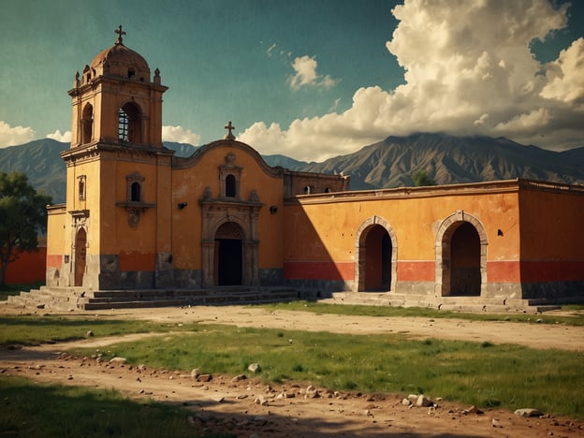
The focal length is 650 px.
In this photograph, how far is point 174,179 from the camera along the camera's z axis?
2998 cm

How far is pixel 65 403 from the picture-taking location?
849cm

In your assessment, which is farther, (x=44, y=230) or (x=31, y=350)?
(x=44, y=230)

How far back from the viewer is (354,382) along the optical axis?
10.1 metres

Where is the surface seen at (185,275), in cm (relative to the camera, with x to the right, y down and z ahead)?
(-488, 260, 2994)

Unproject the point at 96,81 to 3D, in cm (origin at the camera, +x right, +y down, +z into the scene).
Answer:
(-851, -598, 2839)

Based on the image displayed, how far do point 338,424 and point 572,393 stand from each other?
344 cm

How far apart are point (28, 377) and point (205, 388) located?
2.99 meters

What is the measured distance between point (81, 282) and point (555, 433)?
25.5 m

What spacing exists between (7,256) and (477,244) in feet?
85.0

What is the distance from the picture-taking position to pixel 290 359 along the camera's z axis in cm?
1192

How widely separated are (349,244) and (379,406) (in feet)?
72.2

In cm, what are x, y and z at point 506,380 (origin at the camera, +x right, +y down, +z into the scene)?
(324, 244, 983)

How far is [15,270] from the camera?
40.0 meters

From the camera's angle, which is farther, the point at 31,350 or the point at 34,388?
the point at 31,350

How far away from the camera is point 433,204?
27.4m

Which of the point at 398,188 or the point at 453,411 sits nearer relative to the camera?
the point at 453,411

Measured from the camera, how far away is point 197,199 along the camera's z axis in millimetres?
30703

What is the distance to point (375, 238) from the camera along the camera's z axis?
105ft

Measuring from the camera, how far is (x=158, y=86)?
29.8 metres

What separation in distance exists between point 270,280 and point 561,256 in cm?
1384

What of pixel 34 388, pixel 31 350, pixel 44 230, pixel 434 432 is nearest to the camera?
pixel 434 432

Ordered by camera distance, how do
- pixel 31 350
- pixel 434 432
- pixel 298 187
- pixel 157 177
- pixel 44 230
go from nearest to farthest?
pixel 434 432 → pixel 31 350 → pixel 157 177 → pixel 298 187 → pixel 44 230
